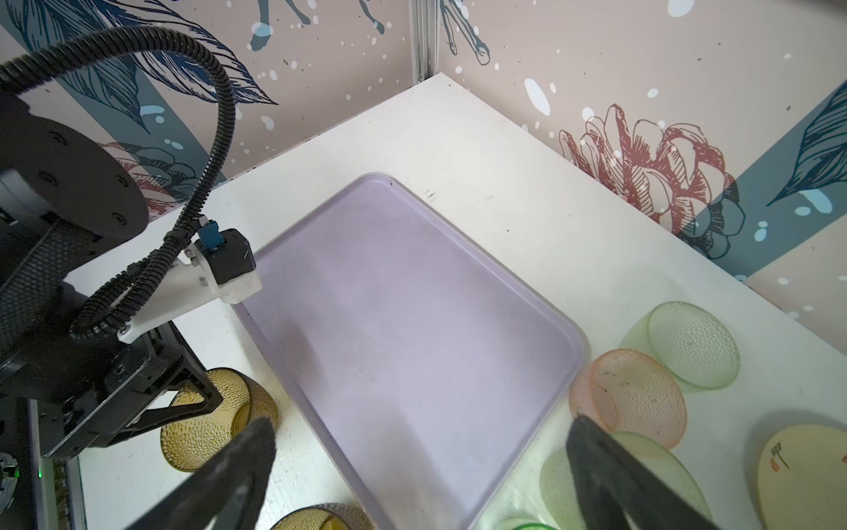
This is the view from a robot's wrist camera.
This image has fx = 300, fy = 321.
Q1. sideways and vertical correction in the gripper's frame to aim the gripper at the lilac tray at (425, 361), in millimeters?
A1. 6 right / 159 down

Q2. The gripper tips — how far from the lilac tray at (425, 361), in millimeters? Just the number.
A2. 247

